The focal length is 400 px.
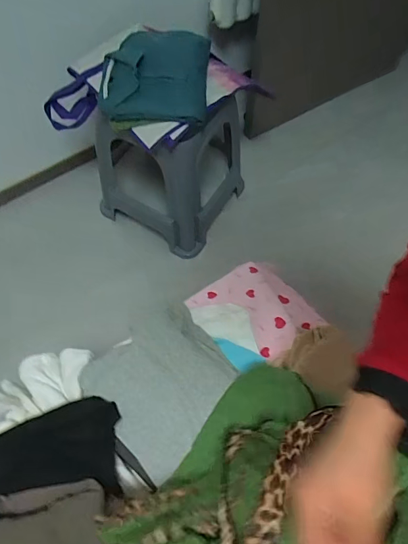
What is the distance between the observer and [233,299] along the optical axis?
0.75 meters

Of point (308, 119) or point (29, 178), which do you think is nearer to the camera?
point (29, 178)

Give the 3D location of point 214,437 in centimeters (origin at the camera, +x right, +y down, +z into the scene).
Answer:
(1.4, 22.4, 54.2)

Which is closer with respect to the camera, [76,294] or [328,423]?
[328,423]

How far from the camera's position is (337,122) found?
158.7cm

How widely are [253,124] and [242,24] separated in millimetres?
351

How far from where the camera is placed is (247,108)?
1.51m

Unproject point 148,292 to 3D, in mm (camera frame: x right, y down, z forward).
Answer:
(-198, 72, 1458)

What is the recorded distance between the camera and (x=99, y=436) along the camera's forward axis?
58.8 centimetres

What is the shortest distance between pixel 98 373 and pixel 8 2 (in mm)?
844

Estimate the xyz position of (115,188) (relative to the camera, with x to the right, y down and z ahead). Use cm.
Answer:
(-26.6, -25.2, 123.6)

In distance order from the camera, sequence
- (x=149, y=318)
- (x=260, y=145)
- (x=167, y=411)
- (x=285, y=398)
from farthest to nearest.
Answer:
1. (x=260, y=145)
2. (x=149, y=318)
3. (x=167, y=411)
4. (x=285, y=398)

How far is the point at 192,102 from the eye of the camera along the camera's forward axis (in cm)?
96.0

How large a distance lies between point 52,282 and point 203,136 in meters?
0.69

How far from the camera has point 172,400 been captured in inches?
23.33

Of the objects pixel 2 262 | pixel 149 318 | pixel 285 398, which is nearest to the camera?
pixel 285 398

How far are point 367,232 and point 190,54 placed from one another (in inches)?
39.33

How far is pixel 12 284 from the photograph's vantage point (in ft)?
4.41

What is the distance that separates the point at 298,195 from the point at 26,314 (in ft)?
3.43

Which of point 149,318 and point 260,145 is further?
point 260,145

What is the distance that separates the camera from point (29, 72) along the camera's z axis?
3.590 feet

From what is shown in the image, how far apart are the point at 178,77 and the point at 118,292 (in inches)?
29.76

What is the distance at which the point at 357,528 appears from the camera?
0.30m
